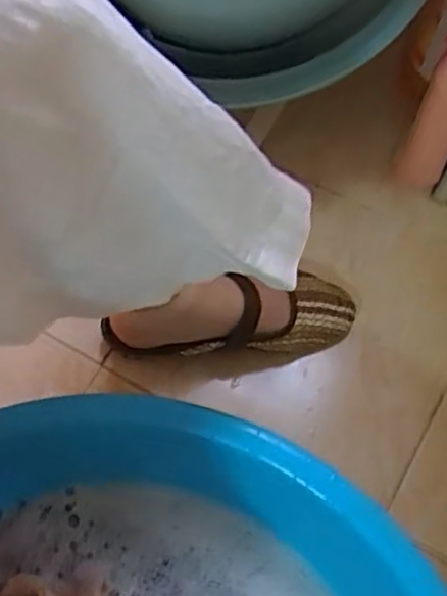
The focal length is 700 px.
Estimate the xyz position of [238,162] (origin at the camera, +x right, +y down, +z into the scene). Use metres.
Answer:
(0.007, -0.065, 0.344)

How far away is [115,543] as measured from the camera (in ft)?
1.752

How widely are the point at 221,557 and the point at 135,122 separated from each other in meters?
0.368

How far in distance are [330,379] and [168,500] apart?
21.7 cm

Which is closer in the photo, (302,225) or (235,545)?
(302,225)

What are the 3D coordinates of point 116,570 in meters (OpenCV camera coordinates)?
(-0.083, 0.213, 0.528)

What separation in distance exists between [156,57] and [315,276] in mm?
428

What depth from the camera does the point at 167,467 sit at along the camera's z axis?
0.516m

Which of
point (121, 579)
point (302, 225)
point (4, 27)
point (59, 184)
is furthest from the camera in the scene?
point (121, 579)

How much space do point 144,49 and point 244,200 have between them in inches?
3.79

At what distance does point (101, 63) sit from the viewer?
0.275 metres

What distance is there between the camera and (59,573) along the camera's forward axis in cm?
52.2

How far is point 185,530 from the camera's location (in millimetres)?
542

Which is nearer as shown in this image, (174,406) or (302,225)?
(302,225)

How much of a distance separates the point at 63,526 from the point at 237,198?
322mm

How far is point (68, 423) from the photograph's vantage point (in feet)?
1.581

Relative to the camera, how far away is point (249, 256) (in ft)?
1.252

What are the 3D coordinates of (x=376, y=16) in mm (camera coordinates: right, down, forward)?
(128, -238, 621)

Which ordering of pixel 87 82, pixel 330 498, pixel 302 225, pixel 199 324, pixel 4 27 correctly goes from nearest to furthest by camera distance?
pixel 4 27, pixel 87 82, pixel 302 225, pixel 330 498, pixel 199 324

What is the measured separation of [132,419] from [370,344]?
301 mm

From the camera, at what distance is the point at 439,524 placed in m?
0.628

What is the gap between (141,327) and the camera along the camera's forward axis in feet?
2.021

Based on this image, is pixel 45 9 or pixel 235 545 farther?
pixel 235 545
